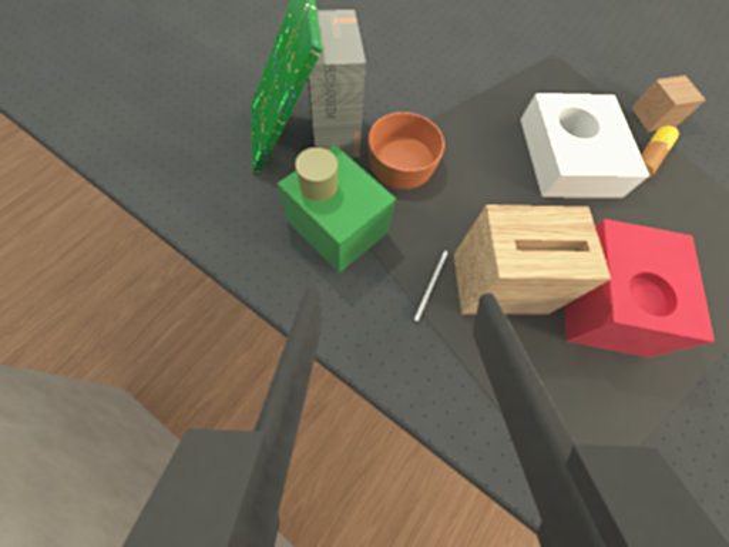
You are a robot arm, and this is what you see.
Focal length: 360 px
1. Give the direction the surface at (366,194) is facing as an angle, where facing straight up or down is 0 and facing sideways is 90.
0°
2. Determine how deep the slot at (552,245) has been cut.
1.0 centimeters
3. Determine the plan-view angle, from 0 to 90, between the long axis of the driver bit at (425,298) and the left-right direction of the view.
64°
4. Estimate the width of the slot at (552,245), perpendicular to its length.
0.8 centimeters
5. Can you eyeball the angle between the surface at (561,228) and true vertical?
90°
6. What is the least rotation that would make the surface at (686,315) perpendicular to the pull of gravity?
0°
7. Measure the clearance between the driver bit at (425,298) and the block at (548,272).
0.6 centimeters
